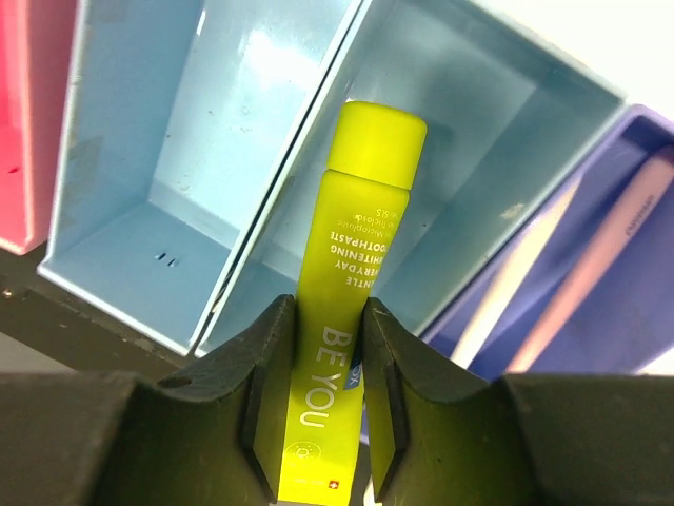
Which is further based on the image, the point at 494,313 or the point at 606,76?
the point at 494,313

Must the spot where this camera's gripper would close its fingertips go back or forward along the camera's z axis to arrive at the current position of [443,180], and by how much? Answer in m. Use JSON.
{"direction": "forward", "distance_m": 0.048}

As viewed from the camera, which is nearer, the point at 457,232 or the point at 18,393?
the point at 18,393

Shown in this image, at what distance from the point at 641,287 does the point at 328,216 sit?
128mm

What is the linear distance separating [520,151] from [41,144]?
0.179 metres

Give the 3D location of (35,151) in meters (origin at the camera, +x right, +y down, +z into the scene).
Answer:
(-0.113, -0.038, 0.154)

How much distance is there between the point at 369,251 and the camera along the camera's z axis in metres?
0.129

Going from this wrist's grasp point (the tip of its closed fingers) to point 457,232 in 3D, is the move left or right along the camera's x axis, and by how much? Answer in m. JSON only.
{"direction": "right", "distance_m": 0.053}

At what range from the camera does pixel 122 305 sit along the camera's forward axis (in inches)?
7.17

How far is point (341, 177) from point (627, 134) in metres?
0.128

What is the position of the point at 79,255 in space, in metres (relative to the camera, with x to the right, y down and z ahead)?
(-0.117, 0.002, 0.188)

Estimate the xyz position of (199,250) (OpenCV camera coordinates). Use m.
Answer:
(-0.075, -0.001, 0.229)

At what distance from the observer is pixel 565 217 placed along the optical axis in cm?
18.8

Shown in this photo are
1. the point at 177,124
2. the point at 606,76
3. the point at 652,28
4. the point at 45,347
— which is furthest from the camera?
the point at 45,347

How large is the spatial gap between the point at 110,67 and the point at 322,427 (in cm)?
14.7

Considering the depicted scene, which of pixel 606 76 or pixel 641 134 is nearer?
pixel 606 76

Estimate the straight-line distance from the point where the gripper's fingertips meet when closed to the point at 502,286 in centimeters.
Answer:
7.9

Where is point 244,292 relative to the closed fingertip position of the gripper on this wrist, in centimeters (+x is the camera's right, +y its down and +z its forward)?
(-4.4, 0.3, 6.8)

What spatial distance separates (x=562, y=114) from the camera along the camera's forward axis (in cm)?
13.2

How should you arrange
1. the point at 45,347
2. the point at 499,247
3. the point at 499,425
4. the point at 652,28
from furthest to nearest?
1. the point at 45,347
2. the point at 652,28
3. the point at 499,247
4. the point at 499,425

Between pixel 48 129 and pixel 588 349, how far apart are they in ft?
0.762

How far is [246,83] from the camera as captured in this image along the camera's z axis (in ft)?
0.630

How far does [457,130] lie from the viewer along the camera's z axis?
184 millimetres

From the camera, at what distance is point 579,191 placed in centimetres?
18.2

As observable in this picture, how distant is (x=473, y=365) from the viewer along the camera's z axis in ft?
0.812

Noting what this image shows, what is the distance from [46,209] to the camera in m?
0.175

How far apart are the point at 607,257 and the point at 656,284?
2.1 centimetres
